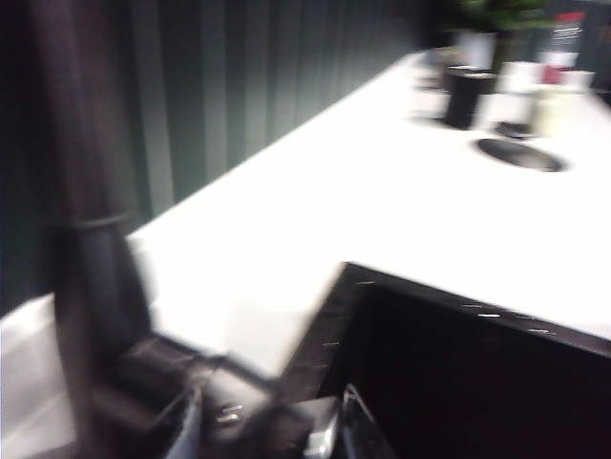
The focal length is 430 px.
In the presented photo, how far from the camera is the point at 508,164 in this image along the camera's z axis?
70.8 centimetres

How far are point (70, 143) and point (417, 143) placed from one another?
27.22 inches

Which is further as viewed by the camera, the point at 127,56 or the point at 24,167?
the point at 127,56

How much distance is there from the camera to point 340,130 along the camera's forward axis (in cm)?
76.5

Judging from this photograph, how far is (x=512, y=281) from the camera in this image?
1.338 ft

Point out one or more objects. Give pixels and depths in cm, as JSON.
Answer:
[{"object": "faucet pipe", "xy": [81, 238], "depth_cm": 14.1}]

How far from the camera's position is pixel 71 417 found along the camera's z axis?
0.585 ft

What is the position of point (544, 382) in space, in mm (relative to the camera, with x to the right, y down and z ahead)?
(189, 124, 356)

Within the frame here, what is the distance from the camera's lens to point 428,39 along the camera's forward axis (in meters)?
1.478

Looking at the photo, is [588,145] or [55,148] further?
[588,145]

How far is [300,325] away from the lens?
322mm

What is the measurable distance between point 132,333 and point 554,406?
35.0 centimetres

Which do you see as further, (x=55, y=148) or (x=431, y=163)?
(x=431, y=163)

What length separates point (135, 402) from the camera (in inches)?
6.26

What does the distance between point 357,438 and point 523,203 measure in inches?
22.38

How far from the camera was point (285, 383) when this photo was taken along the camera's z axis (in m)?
0.268

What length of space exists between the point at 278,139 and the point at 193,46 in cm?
19.8

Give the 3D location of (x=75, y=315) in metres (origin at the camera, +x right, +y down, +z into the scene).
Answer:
(-0.083, 0.030, 0.153)
